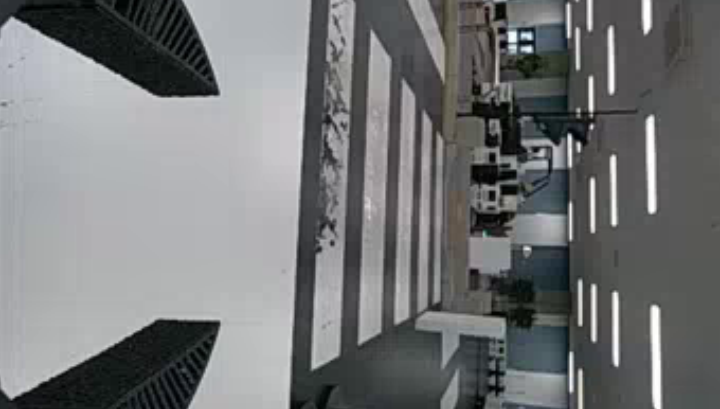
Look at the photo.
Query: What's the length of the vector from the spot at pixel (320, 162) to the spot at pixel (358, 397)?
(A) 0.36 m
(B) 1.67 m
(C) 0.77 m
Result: B
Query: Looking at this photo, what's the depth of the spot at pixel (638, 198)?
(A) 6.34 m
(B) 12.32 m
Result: A
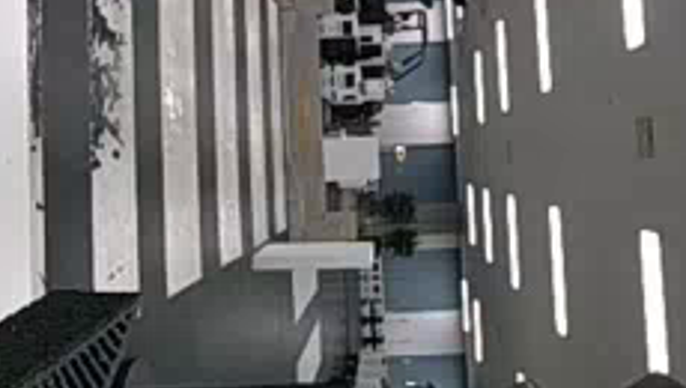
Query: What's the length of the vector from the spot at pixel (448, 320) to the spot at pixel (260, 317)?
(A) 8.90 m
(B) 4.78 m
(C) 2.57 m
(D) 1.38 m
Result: A
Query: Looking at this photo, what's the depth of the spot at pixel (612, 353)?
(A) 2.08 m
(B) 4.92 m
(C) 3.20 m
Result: B
